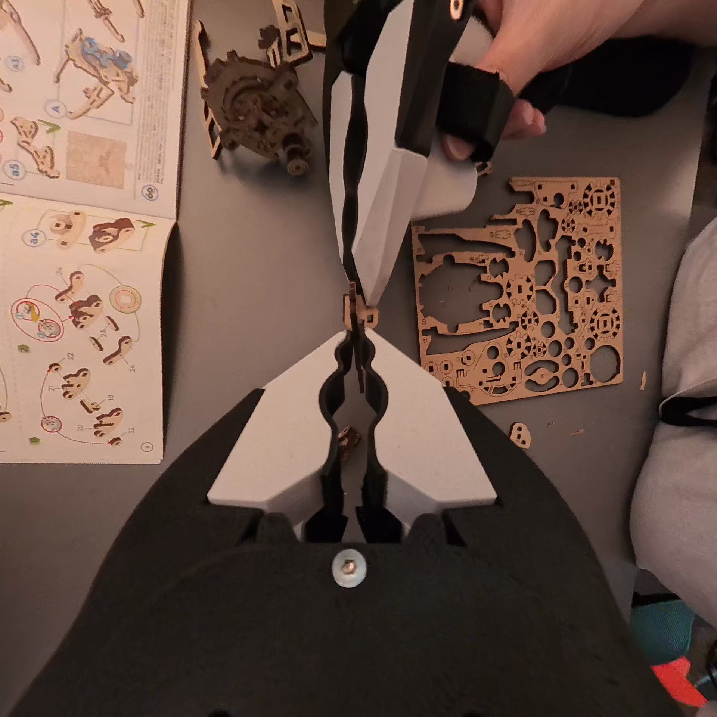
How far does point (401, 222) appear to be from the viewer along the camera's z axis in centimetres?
12.2

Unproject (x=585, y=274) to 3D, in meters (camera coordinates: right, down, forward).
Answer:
(0.180, -0.067, 0.239)

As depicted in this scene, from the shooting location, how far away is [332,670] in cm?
4.0

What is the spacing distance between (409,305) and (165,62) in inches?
7.99

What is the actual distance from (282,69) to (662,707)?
8.71 inches

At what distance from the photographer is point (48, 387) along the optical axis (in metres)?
0.17

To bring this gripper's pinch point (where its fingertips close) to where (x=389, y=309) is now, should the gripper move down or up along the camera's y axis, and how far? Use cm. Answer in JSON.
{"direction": "up", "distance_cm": 2.0}

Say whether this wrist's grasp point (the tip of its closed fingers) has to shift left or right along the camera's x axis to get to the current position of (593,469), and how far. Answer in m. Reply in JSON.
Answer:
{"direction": "right", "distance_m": 0.200}

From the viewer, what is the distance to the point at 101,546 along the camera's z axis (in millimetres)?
183

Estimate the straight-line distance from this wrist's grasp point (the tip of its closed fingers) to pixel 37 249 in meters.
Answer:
0.17

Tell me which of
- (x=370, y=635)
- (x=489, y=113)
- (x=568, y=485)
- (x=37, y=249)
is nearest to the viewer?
(x=370, y=635)

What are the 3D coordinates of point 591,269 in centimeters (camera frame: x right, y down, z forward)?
(18.5, -7.1, 24.0)

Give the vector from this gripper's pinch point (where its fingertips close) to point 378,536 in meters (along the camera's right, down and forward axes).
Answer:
(0.015, 0.143, 0.065)

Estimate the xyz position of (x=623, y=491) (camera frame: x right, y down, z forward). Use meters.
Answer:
(0.232, 0.117, 0.264)

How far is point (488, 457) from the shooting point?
0.240 feet

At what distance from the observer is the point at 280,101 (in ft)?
0.50

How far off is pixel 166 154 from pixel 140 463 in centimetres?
18.5

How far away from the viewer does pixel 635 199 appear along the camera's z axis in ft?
0.82

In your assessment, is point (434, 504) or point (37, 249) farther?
point (37, 249)

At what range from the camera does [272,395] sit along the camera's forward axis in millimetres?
93

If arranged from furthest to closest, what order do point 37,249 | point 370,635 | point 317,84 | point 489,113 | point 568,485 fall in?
1. point 568,485
2. point 317,84
3. point 37,249
4. point 489,113
5. point 370,635

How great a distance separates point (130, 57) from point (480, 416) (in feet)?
0.86

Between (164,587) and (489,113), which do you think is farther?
(489,113)

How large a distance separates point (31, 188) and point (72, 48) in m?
0.08

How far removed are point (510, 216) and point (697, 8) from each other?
13.8 centimetres

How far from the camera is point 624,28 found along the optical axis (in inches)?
6.78

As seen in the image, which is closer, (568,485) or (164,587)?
(164,587)
